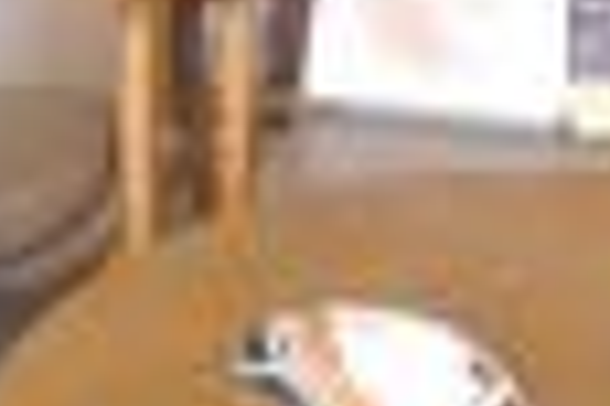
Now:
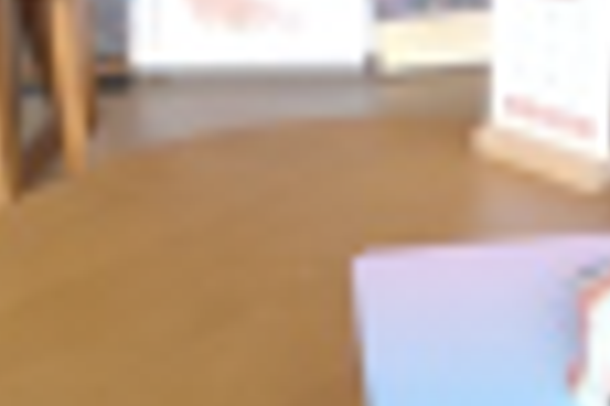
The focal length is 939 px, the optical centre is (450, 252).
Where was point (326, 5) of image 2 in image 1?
[518, 55]
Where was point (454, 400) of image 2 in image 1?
out of view
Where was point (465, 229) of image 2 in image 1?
out of view
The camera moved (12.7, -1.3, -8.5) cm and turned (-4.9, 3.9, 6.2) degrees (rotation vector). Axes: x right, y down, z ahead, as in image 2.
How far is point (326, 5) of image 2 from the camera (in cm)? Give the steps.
Match in image 1: (518, 55)
Lens distortion: too large to triangulate
Depth by eye ≈ 109.6 cm
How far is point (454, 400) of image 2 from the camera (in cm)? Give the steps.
Match in image 1: out of view, so can't triangulate
Depth by eye ≈ 45.1 cm
